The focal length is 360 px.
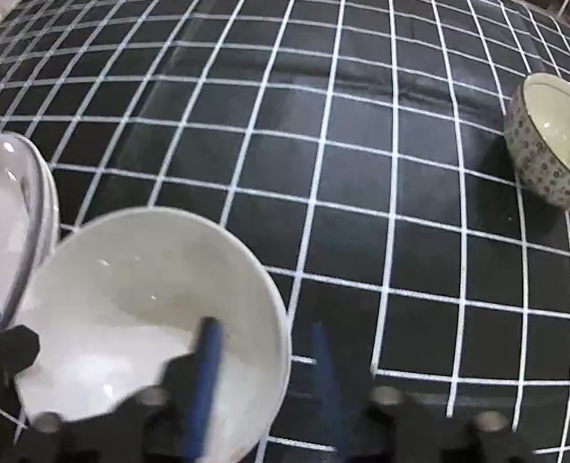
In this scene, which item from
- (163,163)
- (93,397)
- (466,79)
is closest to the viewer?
(93,397)

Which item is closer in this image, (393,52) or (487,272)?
(487,272)

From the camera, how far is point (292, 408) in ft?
0.556

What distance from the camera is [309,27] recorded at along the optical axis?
283 mm

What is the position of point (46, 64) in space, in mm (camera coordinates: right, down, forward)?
(-245, -176, 280)

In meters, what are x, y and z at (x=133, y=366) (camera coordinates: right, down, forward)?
(-0.069, 0.062, 0.146)

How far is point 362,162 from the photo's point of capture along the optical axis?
22.6 cm

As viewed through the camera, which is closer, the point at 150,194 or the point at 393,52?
the point at 150,194

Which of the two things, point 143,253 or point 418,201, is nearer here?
point 143,253

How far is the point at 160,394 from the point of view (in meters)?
0.077

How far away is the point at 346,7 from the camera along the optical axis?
0.976 feet

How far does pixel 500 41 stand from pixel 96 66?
405mm

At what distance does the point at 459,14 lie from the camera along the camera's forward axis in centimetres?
30.3

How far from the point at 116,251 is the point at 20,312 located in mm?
51

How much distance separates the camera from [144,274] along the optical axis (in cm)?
14.6

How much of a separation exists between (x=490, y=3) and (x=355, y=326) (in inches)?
16.47

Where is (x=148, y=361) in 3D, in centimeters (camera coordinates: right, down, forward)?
(-6.3, 6.0, 14.8)

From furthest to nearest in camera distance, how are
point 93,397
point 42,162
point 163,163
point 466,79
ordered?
point 466,79
point 163,163
point 42,162
point 93,397

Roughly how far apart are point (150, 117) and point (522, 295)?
28.7 cm

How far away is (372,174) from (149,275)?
0.148m

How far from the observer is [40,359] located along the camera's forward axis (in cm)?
11.9

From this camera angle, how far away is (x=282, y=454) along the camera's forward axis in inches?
6.26

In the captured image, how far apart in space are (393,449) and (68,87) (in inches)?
13.63
